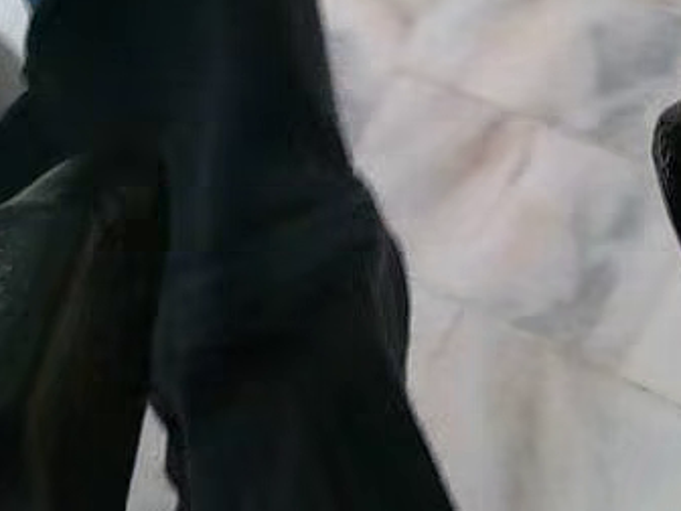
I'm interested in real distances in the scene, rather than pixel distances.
The segment joining the spot at pixel 574,469 and the spot at pixel 489,258 has a length of 25 centimeters.
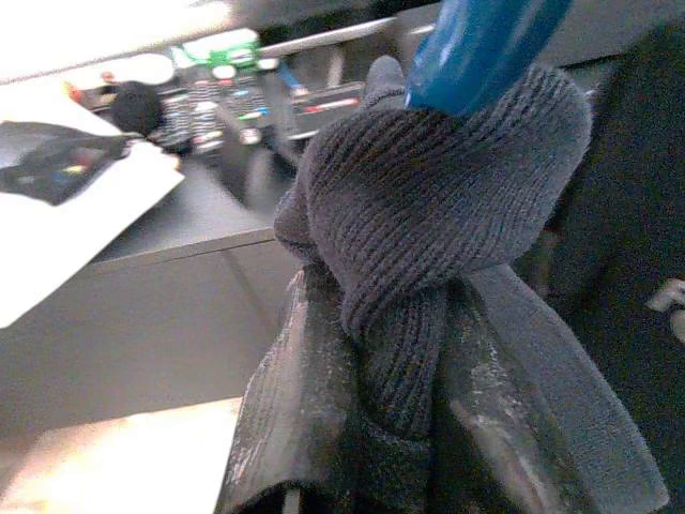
The segment joining the spot at pixel 228,480 and the spot at pixel 487,165 has a length of 5 centimeters.
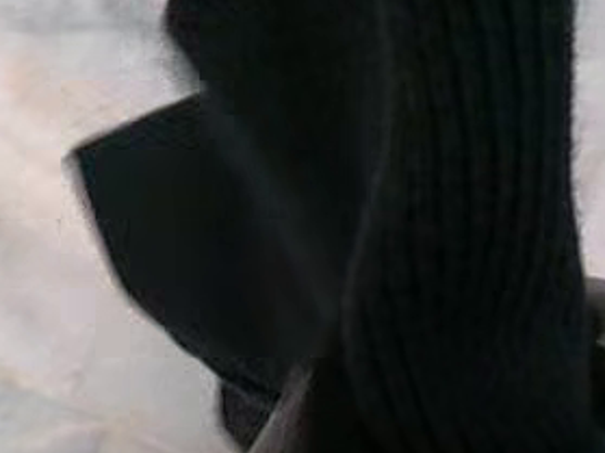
The segment joining the spot at pixel 371,267 and the spot at pixel 105,384 has a length of 67 centimeters.
